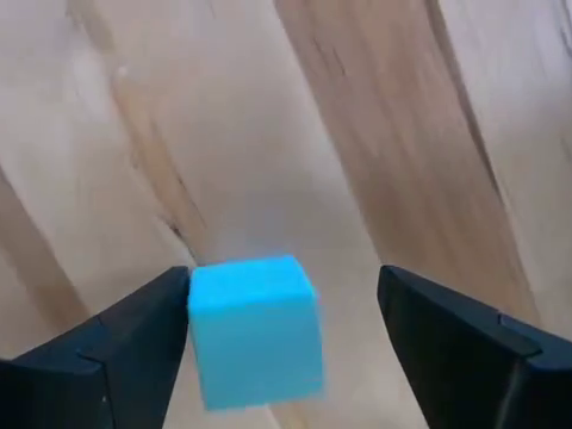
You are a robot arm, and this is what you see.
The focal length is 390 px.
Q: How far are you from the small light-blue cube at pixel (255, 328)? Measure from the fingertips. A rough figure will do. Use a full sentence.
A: From the end effector fingertips to the small light-blue cube at pixel (255, 328) it is 2 cm.
